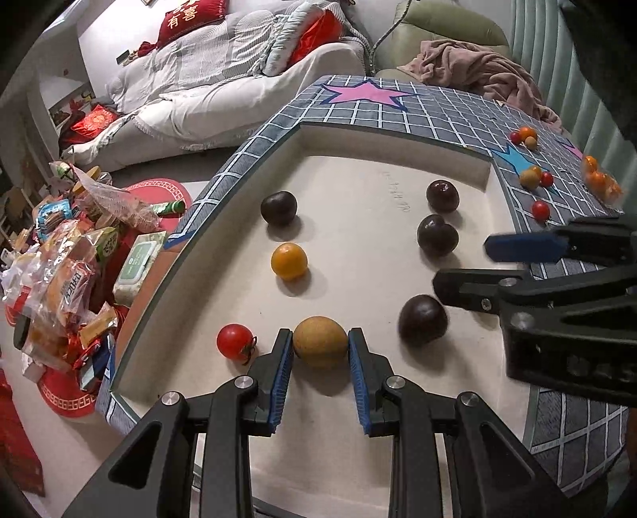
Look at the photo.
Tell me the distance between the red cherry tomato at (235, 340) and the tan round fruit at (320, 340). Report lengths in m. 0.045
Tell me the distance between the dark plum at (423, 320) and the white sofa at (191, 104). Report lengths in m. 1.396
Tell me the distance between the orange fruit at (289, 261) and the white recessed desk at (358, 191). Report lengths in m. 0.099
Any idea how wide the tan round fruit at (320, 340) is, in m? 0.026
Tell me the distance between the camera and the white sofa. Report lengths in m. 0.913
ok so the tan round fruit at (320, 340) and the white recessed desk, which one is further away from the camera in this shot white recessed desk
